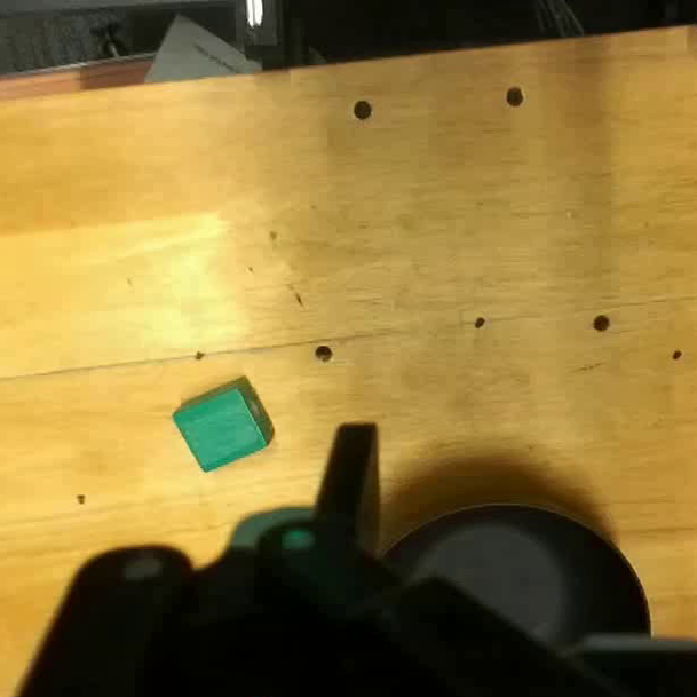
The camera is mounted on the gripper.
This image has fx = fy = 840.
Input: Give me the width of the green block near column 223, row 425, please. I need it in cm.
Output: Around 4.7 centimeters.
